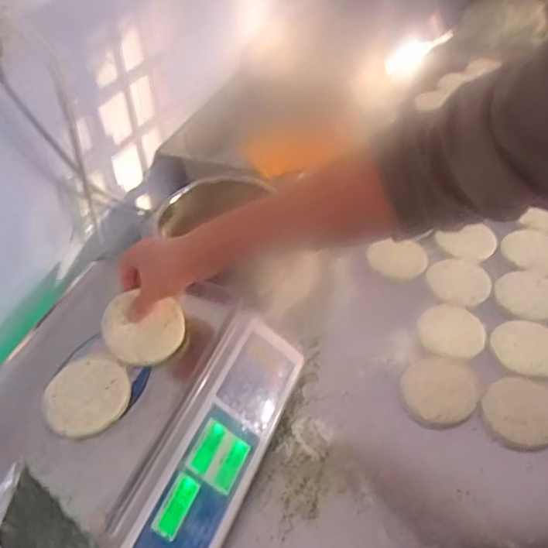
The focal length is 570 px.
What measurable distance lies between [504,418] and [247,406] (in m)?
0.327

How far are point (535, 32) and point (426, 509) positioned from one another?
1293mm

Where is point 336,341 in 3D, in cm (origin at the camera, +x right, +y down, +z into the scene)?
(9.1, 9.9, 82.9)

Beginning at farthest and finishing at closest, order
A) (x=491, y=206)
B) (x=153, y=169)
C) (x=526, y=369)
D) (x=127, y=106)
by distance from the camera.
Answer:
(x=153, y=169) → (x=127, y=106) → (x=526, y=369) → (x=491, y=206)

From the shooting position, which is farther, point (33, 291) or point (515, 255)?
point (515, 255)

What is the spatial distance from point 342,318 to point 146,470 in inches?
14.41

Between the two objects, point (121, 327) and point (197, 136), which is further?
point (197, 136)

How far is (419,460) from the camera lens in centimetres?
69.6

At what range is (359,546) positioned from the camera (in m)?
0.634

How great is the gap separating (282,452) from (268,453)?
0.66 inches

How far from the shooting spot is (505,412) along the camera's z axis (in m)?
0.727

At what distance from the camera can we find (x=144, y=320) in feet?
2.265

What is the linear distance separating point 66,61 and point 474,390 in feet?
2.176

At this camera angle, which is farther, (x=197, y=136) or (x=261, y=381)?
(x=197, y=136)

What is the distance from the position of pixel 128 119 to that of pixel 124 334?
385 mm

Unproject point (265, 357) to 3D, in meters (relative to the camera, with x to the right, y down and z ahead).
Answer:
(-0.011, 0.109, 0.743)

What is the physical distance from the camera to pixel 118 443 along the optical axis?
61.5 centimetres

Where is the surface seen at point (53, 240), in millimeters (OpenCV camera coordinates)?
(-311, -48, 804)

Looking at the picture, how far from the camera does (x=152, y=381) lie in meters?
0.669

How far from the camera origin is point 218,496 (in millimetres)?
633

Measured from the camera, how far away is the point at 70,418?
0.626 meters

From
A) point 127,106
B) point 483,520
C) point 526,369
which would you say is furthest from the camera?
point 127,106

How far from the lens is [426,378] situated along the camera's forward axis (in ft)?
2.543
